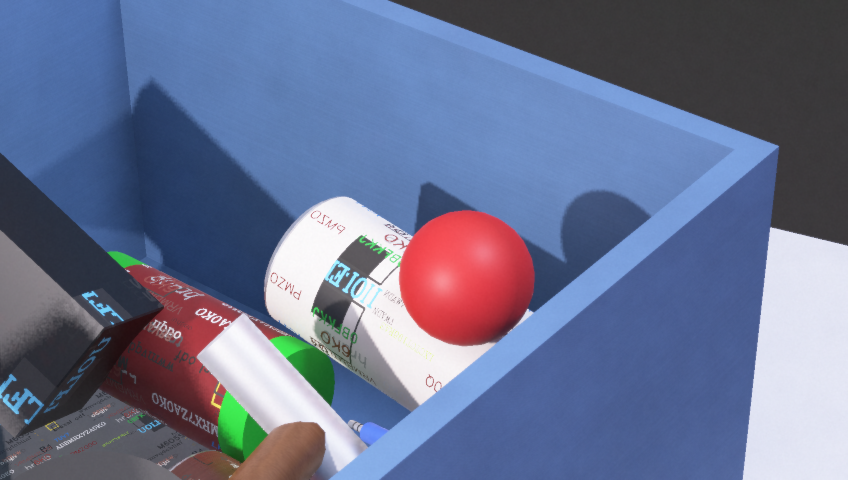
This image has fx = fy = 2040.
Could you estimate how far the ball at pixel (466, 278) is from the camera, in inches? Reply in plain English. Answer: Roughly 32.4 inches from the viewpoint.
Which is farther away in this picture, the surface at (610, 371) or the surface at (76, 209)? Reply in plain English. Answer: I'd go with the surface at (76, 209).
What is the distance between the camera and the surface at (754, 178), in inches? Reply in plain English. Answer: Depth: 33.6 inches.
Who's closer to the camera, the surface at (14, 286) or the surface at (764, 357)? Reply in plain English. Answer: The surface at (14, 286), by the look of it.
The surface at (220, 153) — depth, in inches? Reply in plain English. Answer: Depth: 42.8 inches.
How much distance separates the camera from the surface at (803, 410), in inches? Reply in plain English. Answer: Roughly 41.8 inches from the viewpoint.
